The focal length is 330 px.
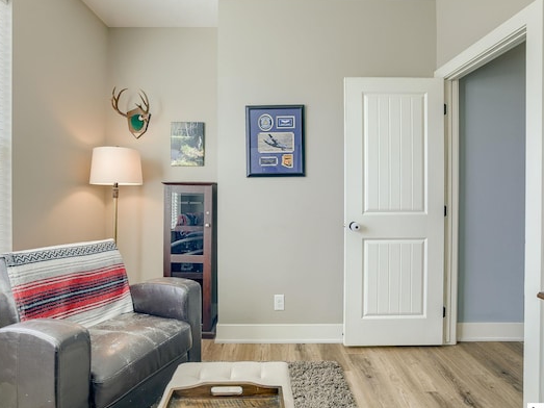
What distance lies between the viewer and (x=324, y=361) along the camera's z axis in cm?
232

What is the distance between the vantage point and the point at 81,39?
8.58 feet

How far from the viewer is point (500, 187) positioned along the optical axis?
8.64 ft

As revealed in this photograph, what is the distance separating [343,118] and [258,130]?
0.67 metres

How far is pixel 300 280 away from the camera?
8.75 ft

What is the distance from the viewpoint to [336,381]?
205 cm

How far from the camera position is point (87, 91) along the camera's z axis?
2.73m

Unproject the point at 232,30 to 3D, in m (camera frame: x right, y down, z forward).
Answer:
(-0.31, -1.36, 2.60)

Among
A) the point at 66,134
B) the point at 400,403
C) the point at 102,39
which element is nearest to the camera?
the point at 400,403

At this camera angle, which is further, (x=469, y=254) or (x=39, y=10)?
(x=469, y=254)

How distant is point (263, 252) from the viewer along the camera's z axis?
2.66 meters

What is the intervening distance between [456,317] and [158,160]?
2.82m

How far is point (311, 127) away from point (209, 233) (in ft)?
3.87

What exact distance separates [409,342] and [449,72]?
201 centimetres

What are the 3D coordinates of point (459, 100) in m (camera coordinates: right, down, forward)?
(1.44, -0.80, 2.58)

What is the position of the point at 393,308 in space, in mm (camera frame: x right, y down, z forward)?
(915, 786, 2534)

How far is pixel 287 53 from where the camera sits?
8.57 feet

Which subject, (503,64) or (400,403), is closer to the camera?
(400,403)

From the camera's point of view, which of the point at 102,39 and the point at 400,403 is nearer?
the point at 400,403

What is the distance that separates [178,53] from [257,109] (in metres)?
1.08

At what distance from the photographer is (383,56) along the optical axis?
8.61 ft

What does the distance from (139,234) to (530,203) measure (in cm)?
290

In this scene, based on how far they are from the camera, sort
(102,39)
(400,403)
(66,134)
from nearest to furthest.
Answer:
(400,403), (66,134), (102,39)
